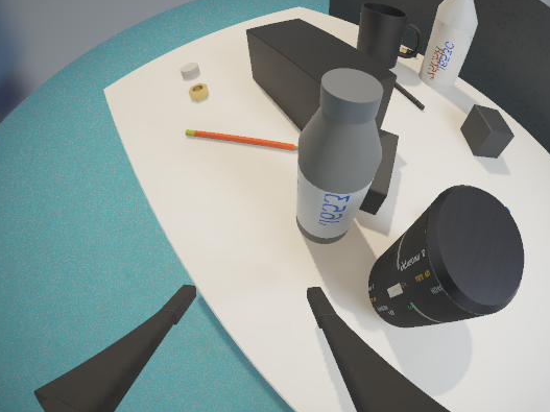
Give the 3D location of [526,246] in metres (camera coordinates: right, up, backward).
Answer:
(0.306, -0.054, -0.186)

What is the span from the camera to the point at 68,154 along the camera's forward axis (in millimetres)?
1349

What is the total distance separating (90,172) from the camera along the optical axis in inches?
48.60

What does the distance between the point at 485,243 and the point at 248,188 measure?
208 millimetres

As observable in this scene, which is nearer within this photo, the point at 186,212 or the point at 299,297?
the point at 299,297

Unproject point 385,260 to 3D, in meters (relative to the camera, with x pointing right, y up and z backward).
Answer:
(0.079, -0.039, -0.161)

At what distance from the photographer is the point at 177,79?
1.205 feet

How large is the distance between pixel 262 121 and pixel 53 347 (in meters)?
1.42

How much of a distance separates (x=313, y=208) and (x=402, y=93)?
27.9 centimetres

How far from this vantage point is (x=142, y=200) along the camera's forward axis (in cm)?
110.4

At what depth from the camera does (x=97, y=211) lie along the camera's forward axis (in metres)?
1.09

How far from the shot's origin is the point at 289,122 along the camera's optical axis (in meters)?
0.29

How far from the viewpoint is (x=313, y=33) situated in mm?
251

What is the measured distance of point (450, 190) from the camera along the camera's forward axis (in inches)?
4.36

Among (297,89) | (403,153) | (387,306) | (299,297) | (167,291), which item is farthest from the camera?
(167,291)

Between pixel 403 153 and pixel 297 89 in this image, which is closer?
pixel 297 89

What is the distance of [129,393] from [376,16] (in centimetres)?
133.9
